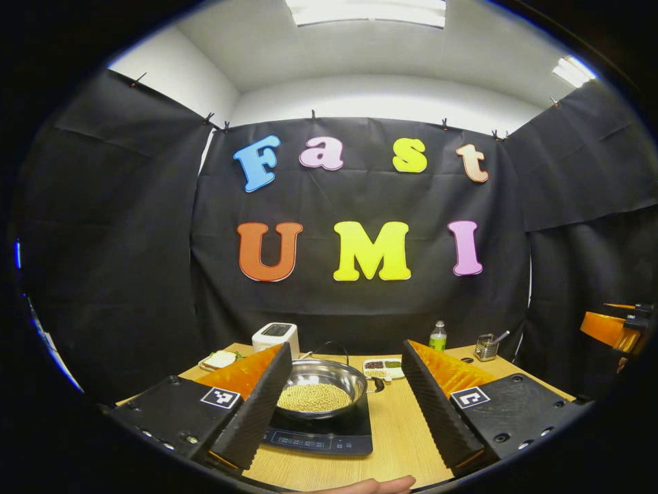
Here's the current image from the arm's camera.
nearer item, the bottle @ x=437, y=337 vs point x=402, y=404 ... point x=402, y=404
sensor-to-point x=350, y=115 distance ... 44.1 inches
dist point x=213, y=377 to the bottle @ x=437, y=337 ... 26.8 inches
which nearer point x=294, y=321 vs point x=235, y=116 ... point x=294, y=321
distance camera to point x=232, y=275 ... 37.2 inches
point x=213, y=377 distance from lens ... 3.3 inches
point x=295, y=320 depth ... 35.7 inches
